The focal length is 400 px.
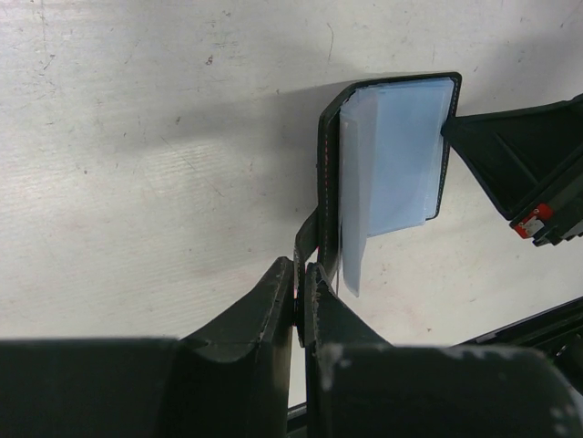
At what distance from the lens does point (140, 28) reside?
182 millimetres

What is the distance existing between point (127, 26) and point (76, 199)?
89 millimetres

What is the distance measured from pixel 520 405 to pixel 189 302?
24.9cm

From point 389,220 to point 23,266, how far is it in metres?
0.216

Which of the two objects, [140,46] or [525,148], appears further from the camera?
[525,148]

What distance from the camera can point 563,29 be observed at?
25.5 cm

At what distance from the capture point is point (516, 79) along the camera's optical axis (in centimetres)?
26.2

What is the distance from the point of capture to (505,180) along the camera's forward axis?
8.49 inches

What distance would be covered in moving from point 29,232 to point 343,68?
0.187 meters

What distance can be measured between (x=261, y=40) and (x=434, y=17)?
0.104 meters

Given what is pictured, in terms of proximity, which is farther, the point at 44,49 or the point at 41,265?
the point at 41,265

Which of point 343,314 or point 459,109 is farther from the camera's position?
point 459,109

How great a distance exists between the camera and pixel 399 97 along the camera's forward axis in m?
0.231

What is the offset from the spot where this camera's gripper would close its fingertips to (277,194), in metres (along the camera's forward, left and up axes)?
(0.095, 0.012, 0.034)

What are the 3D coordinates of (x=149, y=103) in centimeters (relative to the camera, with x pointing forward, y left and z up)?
(19.8, 6.9, 5.6)

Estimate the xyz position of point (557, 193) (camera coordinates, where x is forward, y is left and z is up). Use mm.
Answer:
(179, -127, 12)

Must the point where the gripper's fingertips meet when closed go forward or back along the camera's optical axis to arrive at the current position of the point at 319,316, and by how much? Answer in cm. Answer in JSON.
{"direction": "back", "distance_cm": 6.0}

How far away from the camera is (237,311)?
0.093 meters

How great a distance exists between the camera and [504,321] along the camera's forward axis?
1.310 ft

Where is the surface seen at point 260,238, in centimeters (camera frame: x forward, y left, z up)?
(25.5, 1.9, -1.3)

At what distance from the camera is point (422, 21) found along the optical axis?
0.222m

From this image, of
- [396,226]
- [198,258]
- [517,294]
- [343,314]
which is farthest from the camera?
[517,294]

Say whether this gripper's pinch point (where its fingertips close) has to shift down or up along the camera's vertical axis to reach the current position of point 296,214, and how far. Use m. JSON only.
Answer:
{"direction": "up", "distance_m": 0.021}

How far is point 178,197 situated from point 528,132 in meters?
0.196

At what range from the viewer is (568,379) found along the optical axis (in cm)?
43.3

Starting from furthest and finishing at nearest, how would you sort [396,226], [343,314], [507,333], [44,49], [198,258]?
[507,333]
[396,226]
[198,258]
[44,49]
[343,314]

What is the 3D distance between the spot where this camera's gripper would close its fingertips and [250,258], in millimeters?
114
